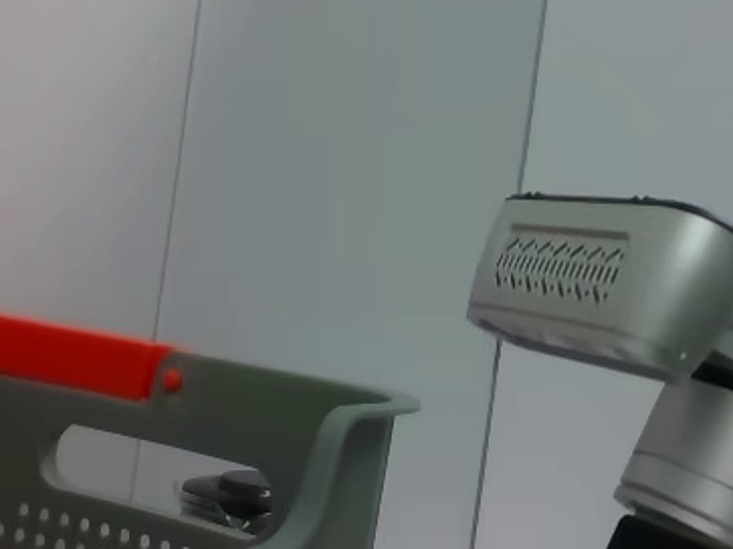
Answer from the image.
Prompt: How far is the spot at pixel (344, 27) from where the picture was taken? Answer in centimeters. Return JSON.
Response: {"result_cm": 75.9}

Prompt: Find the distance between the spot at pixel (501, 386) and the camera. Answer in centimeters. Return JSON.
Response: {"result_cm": 97.4}

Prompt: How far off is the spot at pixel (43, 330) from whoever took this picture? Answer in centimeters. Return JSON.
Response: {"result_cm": 49.8}

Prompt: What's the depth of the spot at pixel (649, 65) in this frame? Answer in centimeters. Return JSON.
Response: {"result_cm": 93.3}

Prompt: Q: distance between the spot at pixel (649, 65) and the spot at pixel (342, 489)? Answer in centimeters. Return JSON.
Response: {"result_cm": 65.3}

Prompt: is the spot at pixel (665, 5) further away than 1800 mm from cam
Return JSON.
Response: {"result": false}

